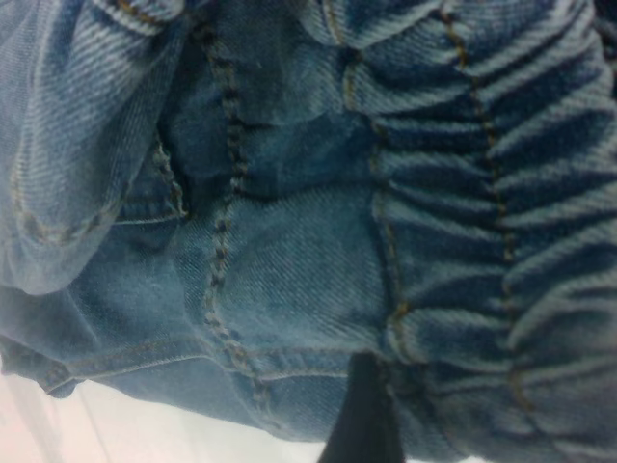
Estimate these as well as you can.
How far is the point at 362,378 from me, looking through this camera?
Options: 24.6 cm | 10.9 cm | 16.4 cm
10.9 cm
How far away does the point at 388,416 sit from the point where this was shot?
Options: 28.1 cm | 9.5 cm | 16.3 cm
9.5 cm
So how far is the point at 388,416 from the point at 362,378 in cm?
1.5 cm
